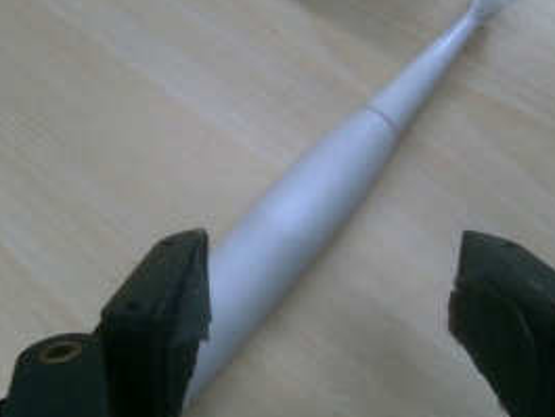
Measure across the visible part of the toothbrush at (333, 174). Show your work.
Physical size ~ 2.4 cm
Opposite edges: (308, 152), (362, 198)
Size in pixels = sqrt((362 - 308)**2 + (198 - 152)**2) = 71 px
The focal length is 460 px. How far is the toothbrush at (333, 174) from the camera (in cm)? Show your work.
Depth = focal length * physical size / size in pixels = 460 * 2.4 / 71 = 15.5 cm
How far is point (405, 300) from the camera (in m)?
0.147
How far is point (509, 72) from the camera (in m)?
0.168
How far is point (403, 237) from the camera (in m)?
0.153
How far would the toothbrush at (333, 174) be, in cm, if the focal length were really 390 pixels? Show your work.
Depth = focal length * physical size / size in pixels = 390 * 2.4 / 71 = 13.2 cm
